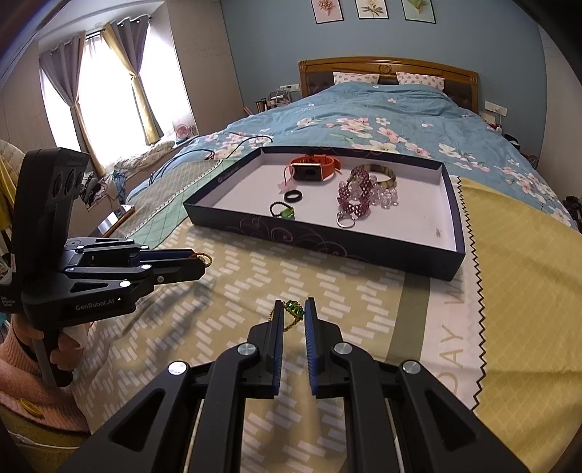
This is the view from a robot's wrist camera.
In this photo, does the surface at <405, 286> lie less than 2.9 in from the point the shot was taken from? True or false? False
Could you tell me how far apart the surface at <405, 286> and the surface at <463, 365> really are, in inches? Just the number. 3.1
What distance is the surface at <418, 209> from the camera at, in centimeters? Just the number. 22.1
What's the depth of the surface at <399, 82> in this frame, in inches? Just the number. 53.3
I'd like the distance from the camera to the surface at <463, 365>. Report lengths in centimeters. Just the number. 10.0
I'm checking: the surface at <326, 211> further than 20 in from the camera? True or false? False
